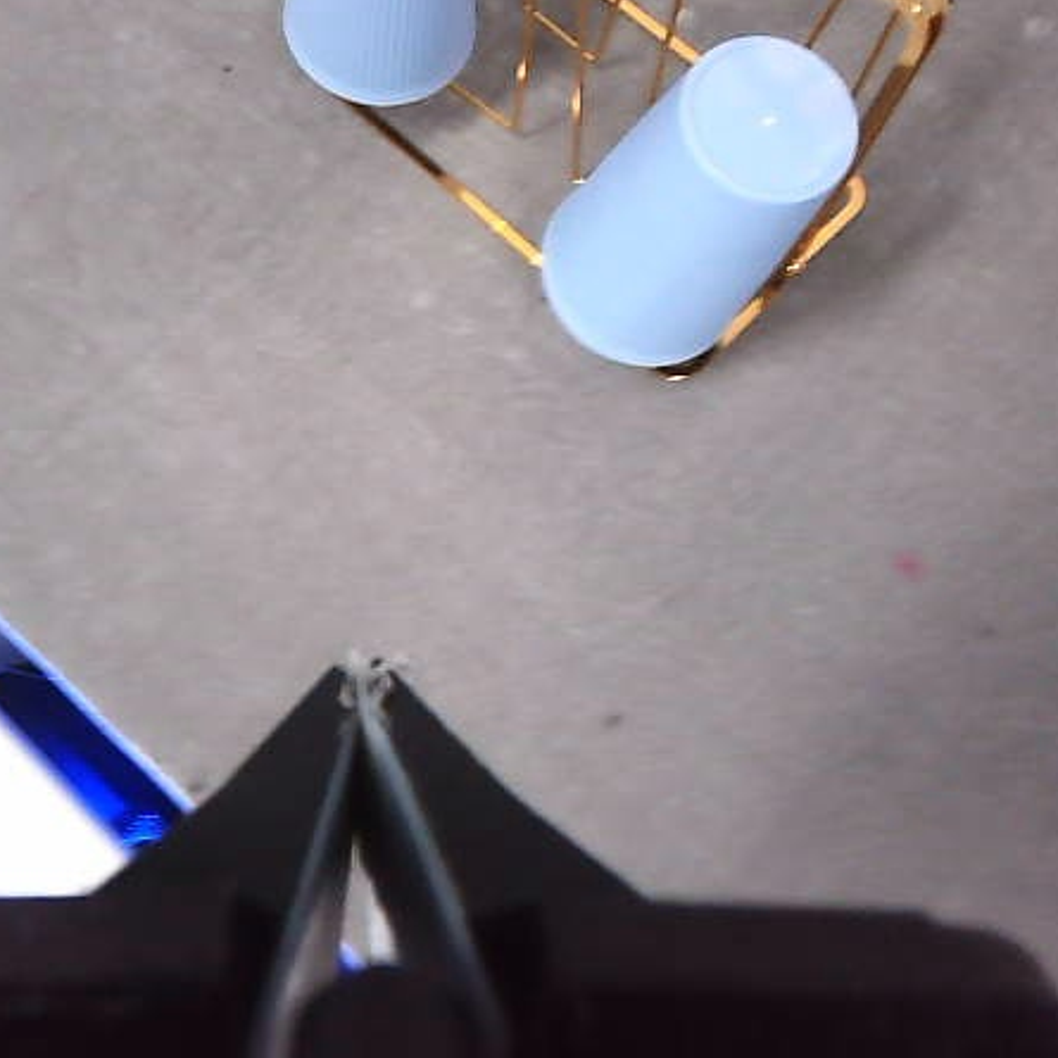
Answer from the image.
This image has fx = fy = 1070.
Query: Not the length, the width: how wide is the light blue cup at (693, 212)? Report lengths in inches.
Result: 2.6 in.
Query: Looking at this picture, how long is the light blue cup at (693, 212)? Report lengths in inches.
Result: 5.0 in.
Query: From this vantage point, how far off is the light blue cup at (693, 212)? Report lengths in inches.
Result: 13.1 in.
